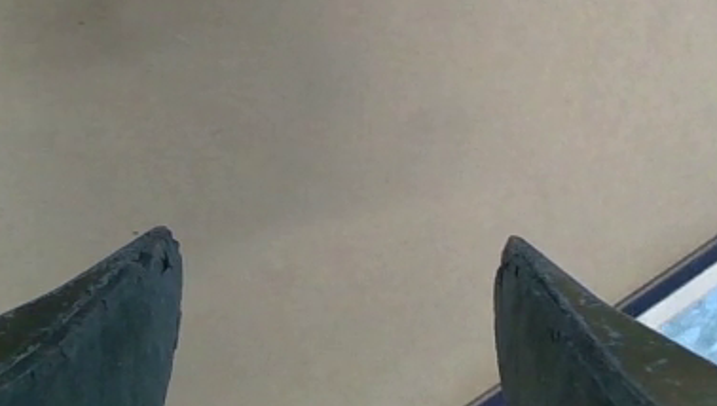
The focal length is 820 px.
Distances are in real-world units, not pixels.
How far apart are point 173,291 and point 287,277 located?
109 millimetres

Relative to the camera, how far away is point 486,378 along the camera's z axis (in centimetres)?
32.4

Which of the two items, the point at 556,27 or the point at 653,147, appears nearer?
the point at 556,27

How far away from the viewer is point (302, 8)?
8.36 inches

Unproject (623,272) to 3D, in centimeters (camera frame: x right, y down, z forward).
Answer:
(10.8, 2.8, 33.3)

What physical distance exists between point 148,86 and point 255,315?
3.30 inches

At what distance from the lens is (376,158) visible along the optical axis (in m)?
0.246

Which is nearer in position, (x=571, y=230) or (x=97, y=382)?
(x=97, y=382)

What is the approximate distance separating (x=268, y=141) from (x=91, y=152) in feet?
0.155

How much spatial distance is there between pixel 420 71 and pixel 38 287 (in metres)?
0.120

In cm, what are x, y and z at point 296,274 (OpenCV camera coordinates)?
(-1.9, 2.1, 25.4)

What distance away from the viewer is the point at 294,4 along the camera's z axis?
0.211m

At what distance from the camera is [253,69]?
0.214m

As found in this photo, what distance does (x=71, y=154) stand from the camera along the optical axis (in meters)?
0.203

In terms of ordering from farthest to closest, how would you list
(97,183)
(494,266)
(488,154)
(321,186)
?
(494,266)
(488,154)
(321,186)
(97,183)

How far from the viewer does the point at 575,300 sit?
0.360 ft

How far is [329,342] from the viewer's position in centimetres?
27.4

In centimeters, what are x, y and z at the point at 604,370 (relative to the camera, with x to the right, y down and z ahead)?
(2.6, 1.7, 8.6)

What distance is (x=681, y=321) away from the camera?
1.278ft

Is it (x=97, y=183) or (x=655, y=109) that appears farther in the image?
(x=655, y=109)

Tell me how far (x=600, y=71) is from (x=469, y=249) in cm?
7.5

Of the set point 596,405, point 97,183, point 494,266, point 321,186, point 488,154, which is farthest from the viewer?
point 494,266
